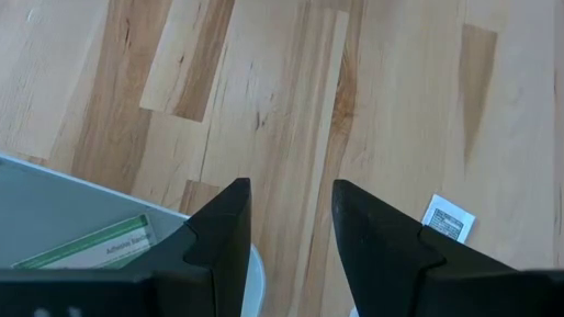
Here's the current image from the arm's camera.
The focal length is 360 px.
Q: Suppose a straight sweep across the picture passes the green-white strip and then the sachet @ (x=447, y=223). Does it end on the right or left side?
A: right
Q: Would the sachet @ (x=447, y=223) have to move leftward in the image to sit directly above or below the green-white strip?
A: yes
